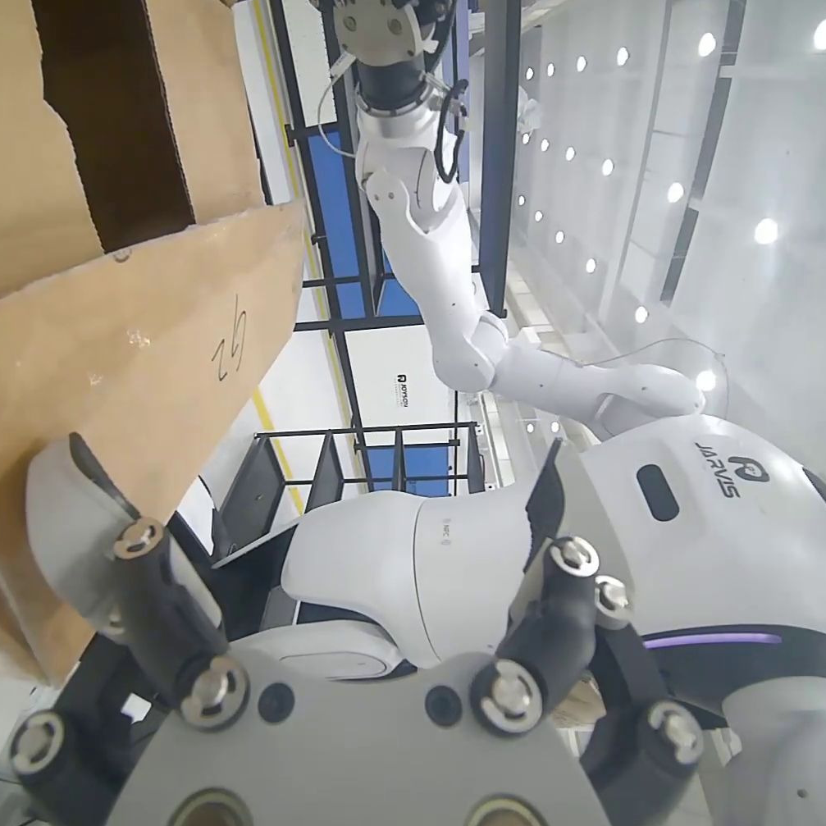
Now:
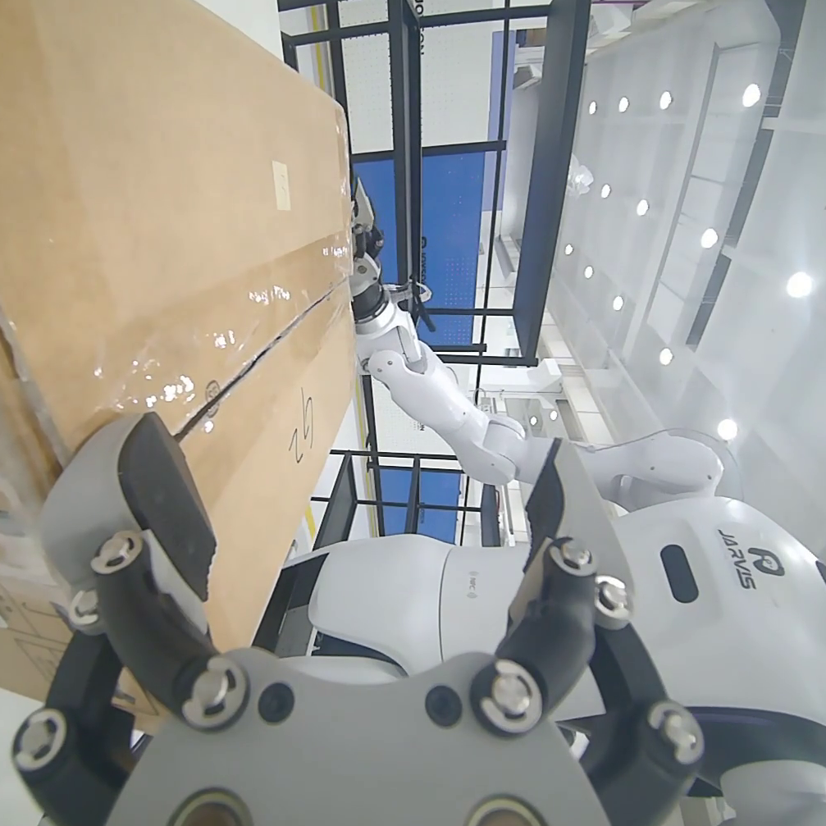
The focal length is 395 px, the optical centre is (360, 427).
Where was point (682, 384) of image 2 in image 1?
[659, 341]
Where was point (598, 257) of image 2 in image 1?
[567, 221]
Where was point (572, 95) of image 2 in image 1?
[514, 26]
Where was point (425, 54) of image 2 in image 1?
hidden
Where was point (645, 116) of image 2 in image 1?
[604, 74]
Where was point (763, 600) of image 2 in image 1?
[749, 509]
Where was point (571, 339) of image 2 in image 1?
[547, 305]
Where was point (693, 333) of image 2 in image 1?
[666, 289]
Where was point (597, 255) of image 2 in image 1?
[567, 219]
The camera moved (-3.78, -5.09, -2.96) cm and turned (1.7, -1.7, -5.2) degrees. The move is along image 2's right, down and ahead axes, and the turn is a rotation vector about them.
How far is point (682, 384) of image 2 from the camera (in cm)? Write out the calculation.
Match in image 1: (659, 341)
Lens distortion: too large to triangulate
Estimated depth ≈ 449.1 cm
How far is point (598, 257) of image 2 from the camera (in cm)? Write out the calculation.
Match in image 1: (567, 221)
Lens distortion: small
Corrected for the turn = (567, 221) rotated by (-1.7, 1.7, 5.2) degrees = (597, 252)
Disparity in y = 252 - 257 = -5 px, too small to triangulate
Estimated depth ≈ 524.9 cm
